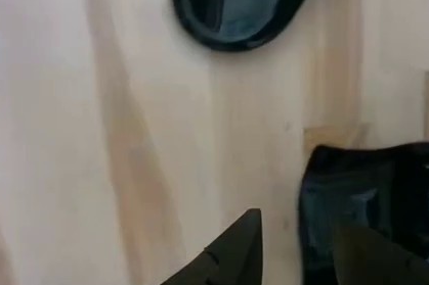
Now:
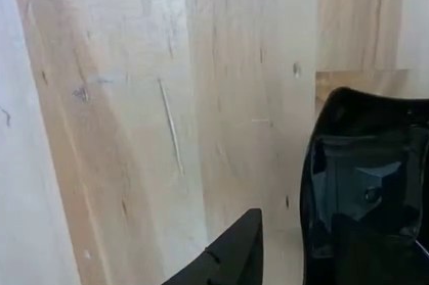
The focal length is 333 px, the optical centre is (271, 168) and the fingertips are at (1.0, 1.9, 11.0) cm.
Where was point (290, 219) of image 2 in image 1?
[288, 239]
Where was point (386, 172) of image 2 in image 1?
[367, 196]
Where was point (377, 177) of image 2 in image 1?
[361, 200]
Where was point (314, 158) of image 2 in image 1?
[305, 193]
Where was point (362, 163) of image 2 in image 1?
[345, 193]
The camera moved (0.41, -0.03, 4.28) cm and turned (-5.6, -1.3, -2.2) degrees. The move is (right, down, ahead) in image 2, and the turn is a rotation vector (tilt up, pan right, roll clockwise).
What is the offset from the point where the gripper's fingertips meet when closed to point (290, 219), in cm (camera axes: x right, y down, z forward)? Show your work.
Same point in image 1: (288, 239)
Lens distortion: small, but the point shifts too little to triangulate reliably
Depth by eye ~ 13.3 cm
Right of the camera = (x - centre x) * depth / focal length = (290 - 271) * 13.3 / 333 = 0.8 cm
Down from the camera = (y - centre y) * depth / focal length = (219 - 168) * 13.3 / 333 = 2.0 cm
Offset = (right, down, depth) - fingertips = (0.8, 2.0, 13.3) - (1.0, 1.9, 11.0) = (-0.2, 0.1, 2.3) cm
Would closing now pinch that exact spot? no
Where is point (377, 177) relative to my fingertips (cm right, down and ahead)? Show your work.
Same point in image 1: (361, 200)
Lens distortion: small
Corrected for the turn = (361, 200) rotated by (5.6, 1.3, 2.2) degrees = (368, 171)
Parallax in x = 368 - 377 = -9 px, too small to triangulate
Depth by eye ~ 10.4 cm
Right of the camera = (x - centre x) * depth / focal length = (377 - 271) * 10.4 / 333 = 3.3 cm
Down from the camera = (y - centre y) * depth / focal length = (177 - 168) * 10.4 / 333 = 0.3 cm
Offset = (right, down, depth) - fingertips = (3.3, 0.3, 10.4) - (1.0, 1.9, 11.0) = (2.3, -1.6, -0.6) cm
Would closing now pinch that exact spot? maybe
